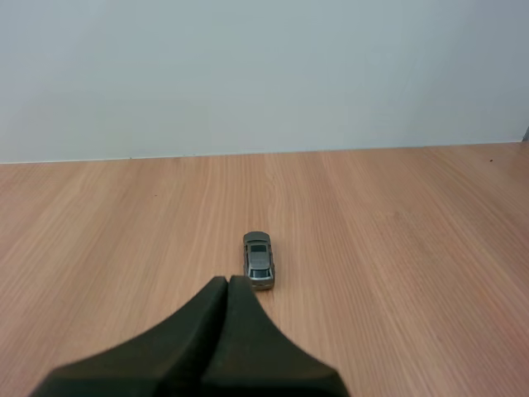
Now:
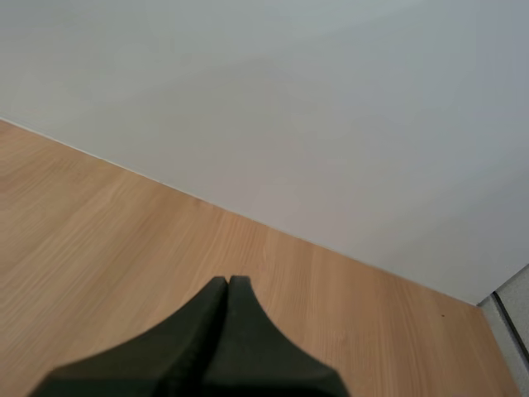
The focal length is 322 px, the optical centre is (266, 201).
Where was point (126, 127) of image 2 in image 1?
[65, 110]
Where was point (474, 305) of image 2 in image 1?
[519, 141]
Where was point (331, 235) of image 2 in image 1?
[331, 131]
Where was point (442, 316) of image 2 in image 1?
[491, 161]
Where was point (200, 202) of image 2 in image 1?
[180, 159]
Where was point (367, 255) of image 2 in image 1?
[380, 137]
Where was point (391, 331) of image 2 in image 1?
[443, 191]
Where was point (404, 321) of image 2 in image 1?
[452, 178]
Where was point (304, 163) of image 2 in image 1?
[266, 55]
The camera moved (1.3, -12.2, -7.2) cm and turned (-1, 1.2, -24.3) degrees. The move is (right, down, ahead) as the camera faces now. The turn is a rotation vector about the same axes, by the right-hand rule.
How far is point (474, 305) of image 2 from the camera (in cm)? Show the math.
Same point in image 1: (519, 141)
Lens distortion: small
With the camera's turn undone = (519, 141) rotated by (1, -1.2, 24.3) degrees = (512, 243)
Disparity in y = 243 - 305 = -62 px
Pixels from centre = 243 - 201 = 42 px
Depth = (focal length × move down - pixels from centre × move ahead) / disparity = (322 × (-12.2) - 42 × (-7.2)) / (-62) = (-3928.4 - (-302.4)) / (-62) = -3626 / (-62) = 58.5 cm
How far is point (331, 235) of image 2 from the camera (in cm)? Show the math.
Same point in image 1: (331, 131)
Lens distortion: small
With the camera's turn undone = (331, 131) rotated by (1, -1.2, 24.3) degrees = (349, 157)
Disparity in y = 157 - 235 = -78 px
Pixels from centre = 157 - 201 = -44 px
Depth = (focal length × move down - pixels from centre × move ahead) / disparity = (322 × (-12.2) - (-44) × (-7.2)) / (-78) = (-3928.4 - 316.8) / (-78) = -4245.2 / (-78) = 54.4 cm
